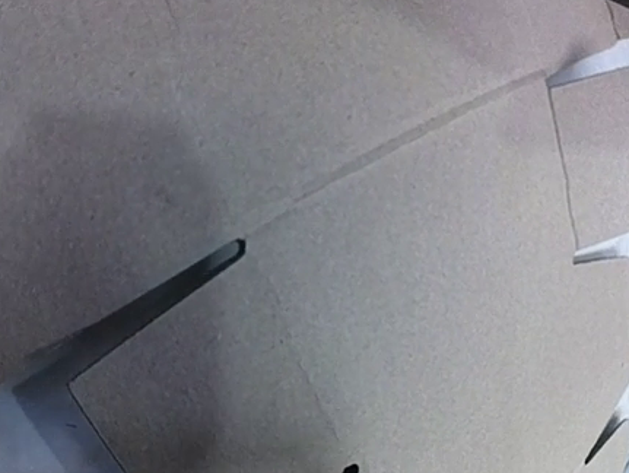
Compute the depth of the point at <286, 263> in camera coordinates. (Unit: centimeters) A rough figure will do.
10 cm
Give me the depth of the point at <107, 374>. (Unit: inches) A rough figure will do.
3 in
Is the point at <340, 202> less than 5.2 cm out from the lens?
No
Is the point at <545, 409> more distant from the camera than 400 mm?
No
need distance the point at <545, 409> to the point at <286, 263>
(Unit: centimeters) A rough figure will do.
12 cm
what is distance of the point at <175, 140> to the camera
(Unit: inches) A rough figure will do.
3 in
